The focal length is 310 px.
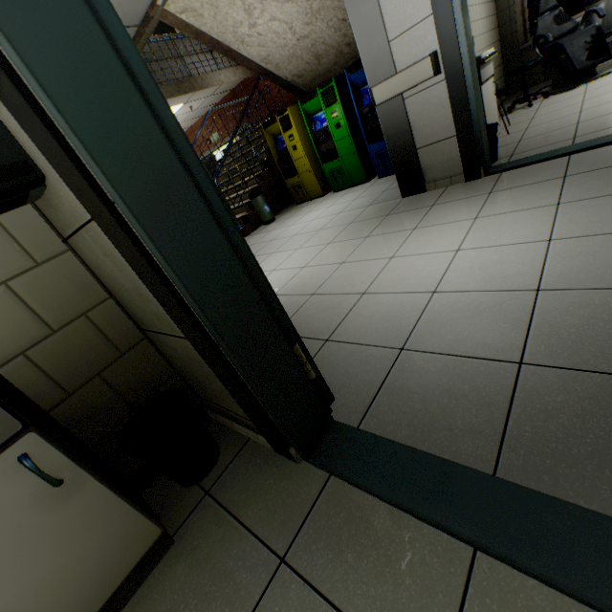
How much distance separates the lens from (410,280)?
2.06 meters

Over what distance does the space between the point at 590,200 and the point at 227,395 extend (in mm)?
2452

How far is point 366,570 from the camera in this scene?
88 centimetres

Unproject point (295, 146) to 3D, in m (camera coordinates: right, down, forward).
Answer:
(-0.20, -2.93, 5.63)

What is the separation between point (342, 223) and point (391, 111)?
1.27 m

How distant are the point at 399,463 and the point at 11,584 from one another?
1185mm

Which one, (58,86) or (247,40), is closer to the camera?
(58,86)

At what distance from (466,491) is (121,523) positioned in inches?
44.5

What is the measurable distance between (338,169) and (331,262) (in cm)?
316

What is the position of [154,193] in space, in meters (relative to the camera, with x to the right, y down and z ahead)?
(-0.39, -0.29, 0.80)

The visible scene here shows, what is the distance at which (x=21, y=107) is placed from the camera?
0.70 meters

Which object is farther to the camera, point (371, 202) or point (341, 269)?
point (371, 202)

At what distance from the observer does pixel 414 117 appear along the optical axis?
10.2 feet

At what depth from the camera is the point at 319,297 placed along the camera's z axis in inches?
95.7

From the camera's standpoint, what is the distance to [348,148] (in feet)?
16.5

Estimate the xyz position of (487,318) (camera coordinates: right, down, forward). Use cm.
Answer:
(87, 6, 148)

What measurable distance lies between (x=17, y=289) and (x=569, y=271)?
2.44m

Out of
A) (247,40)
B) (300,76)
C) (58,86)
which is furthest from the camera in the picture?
(300,76)

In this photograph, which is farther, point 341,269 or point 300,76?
point 300,76

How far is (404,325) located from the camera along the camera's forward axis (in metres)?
1.70

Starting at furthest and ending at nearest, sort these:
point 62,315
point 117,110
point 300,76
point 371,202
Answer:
point 300,76, point 371,202, point 62,315, point 117,110

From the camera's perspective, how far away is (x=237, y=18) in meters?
4.25

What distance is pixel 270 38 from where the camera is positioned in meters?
4.62
